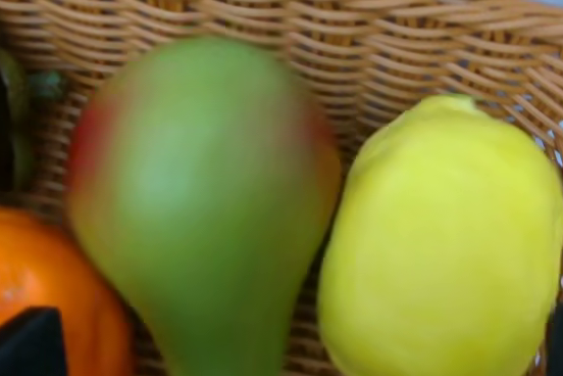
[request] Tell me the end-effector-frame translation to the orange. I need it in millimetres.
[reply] left 66 mm, then up 2 mm, then forward 26 mm
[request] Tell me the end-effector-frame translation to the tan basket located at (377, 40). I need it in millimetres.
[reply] right 20 mm, then up 45 mm, then forward 74 mm
